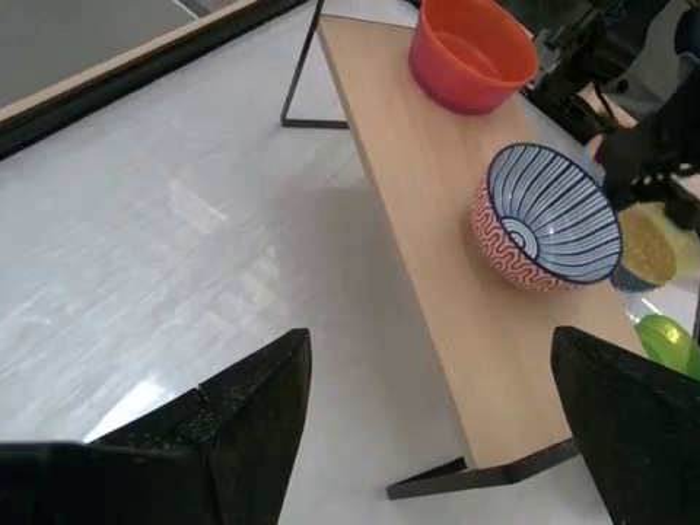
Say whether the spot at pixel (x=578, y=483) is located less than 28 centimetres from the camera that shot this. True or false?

false

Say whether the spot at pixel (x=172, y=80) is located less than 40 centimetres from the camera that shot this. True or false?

false

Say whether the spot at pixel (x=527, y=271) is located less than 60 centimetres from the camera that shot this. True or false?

true

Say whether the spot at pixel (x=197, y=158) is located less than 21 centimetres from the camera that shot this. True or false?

false

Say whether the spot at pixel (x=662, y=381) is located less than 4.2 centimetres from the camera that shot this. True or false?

false

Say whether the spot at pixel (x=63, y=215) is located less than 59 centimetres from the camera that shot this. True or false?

true

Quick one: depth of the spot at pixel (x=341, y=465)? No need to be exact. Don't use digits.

forty centimetres

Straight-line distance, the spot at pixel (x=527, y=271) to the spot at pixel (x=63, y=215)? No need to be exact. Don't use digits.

thirty-eight centimetres

